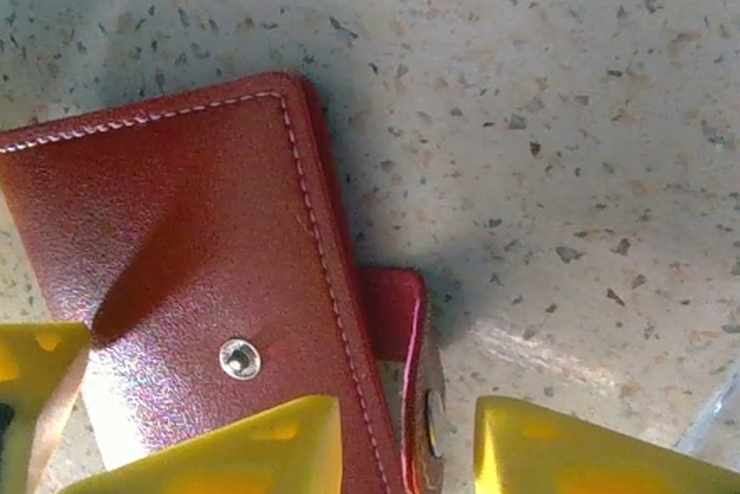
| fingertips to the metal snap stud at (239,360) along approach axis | 3 centimetres |
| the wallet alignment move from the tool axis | left by 4 centimetres; up by 1 centimetre |
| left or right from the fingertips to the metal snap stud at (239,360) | left |
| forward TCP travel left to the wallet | 4 centimetres |
